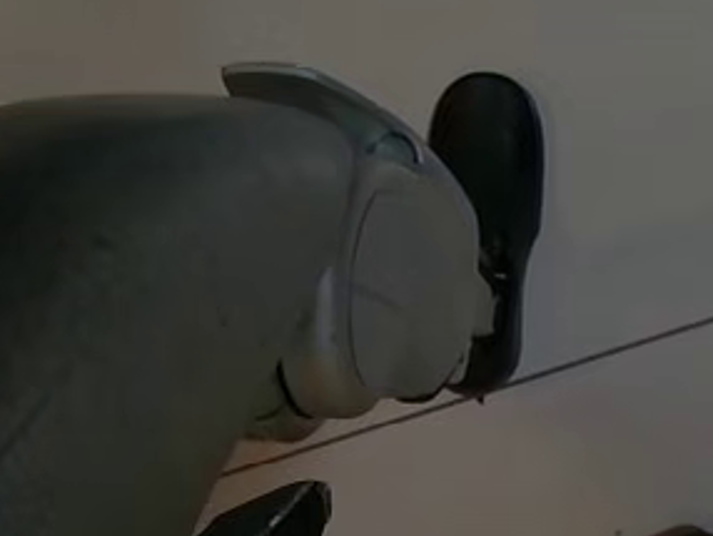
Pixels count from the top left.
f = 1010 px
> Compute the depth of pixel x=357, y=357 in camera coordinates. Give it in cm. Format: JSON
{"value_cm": 27}
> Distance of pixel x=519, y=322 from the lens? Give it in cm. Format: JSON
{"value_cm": 63}
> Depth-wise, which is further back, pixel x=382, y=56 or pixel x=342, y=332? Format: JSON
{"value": "pixel x=382, y=56"}
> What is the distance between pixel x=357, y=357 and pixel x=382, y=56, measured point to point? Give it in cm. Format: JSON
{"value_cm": 39}
